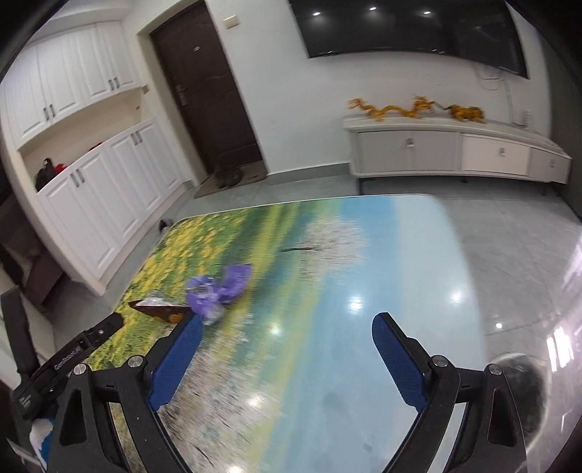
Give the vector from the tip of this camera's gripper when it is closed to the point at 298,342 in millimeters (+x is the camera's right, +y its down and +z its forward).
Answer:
(10, 54, 87)

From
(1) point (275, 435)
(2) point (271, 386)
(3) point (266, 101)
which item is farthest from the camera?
(3) point (266, 101)

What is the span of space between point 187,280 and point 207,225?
155 millimetres

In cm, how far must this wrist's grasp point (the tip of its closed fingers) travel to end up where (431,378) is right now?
8.7

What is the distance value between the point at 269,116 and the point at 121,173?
4.341 ft

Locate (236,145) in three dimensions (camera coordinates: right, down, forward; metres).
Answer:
(-0.524, -1.104, 2.051)

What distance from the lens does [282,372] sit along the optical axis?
0.196m

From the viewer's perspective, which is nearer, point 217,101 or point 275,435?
point 275,435

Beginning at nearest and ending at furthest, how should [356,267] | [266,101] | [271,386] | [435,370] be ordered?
[435,370]
[271,386]
[356,267]
[266,101]

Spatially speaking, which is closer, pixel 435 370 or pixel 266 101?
pixel 435 370

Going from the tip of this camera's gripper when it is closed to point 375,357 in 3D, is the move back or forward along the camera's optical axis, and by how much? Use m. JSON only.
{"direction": "forward", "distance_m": 0.051}

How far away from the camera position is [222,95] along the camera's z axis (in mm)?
1680

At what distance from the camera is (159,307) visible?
264 mm

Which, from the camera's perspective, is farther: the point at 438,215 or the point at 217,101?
the point at 217,101

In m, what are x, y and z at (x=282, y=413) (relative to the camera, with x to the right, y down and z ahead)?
(-0.005, 0.144, 0.165)

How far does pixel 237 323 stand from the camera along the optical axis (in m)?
0.254

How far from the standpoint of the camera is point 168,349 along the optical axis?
0.250 ft

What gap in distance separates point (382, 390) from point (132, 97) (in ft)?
9.128

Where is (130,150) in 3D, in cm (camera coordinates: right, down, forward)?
(-140.7, -92.3, 147.7)

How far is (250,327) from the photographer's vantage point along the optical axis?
0.803 feet

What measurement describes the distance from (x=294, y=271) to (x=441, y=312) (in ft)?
0.608

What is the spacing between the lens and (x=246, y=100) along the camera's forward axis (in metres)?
1.196

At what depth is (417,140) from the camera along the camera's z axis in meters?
0.889

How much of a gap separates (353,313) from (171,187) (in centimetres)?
233.8

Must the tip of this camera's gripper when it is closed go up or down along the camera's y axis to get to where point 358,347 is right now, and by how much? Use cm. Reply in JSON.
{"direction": "down", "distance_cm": 5.3}

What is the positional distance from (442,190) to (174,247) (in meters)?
1.352

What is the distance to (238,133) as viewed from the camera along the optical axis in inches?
76.99
